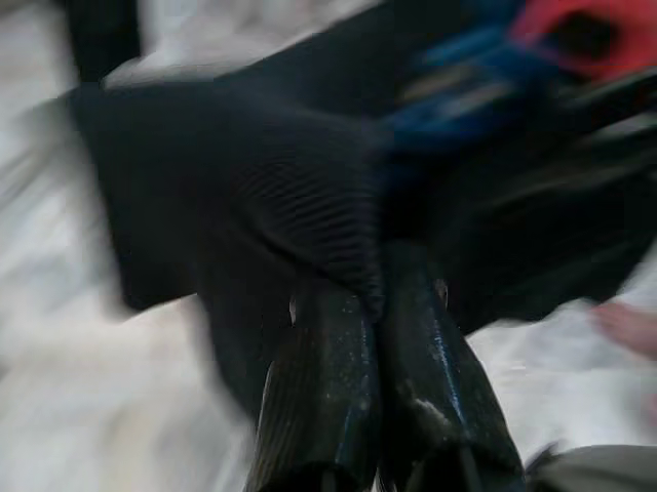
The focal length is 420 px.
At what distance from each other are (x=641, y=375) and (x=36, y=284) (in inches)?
49.50

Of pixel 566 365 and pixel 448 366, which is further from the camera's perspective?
pixel 566 365

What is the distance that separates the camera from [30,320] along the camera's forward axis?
0.790 meters

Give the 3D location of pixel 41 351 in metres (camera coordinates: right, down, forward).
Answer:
(-0.538, 0.200, 0.768)

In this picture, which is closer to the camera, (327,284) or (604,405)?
(327,284)

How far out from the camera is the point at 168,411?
0.732 m

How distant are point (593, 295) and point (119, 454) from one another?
30.88 inches

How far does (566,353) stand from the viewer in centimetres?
87.9

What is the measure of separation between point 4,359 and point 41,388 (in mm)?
95

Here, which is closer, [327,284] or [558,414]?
[327,284]

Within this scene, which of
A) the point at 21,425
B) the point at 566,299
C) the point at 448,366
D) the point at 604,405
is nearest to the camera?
the point at 448,366

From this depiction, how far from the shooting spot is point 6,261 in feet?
2.734

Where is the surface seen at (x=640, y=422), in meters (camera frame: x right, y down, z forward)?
(0.618, 0.359, 0.824)

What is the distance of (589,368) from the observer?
0.868 metres

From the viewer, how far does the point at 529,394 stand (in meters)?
0.820

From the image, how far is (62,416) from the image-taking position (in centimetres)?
72.0

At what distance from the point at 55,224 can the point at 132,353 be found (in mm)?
340

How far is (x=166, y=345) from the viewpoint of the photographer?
78.3 cm

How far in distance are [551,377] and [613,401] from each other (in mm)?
131

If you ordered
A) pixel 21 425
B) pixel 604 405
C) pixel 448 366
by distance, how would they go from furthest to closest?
pixel 604 405 → pixel 21 425 → pixel 448 366

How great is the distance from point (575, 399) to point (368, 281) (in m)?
0.954

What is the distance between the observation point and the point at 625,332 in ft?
2.952

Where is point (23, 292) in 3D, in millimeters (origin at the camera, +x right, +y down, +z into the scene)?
(-604, 96, 811)
